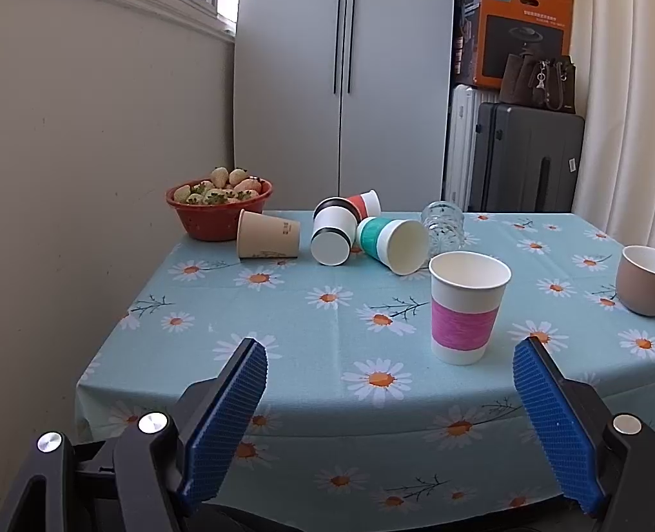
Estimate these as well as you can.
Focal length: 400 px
> What depth does the camera see the surface at x=609, y=455 at? [meters] A rough figure will do.
0.06 m
> The surface at x=485, y=509 is how far from the camera? [meters] A rough figure will do.
0.41 m
> Estimate the camera's range to the surface at x=385, y=209. [meters] A rough figure will do.
1.95 m
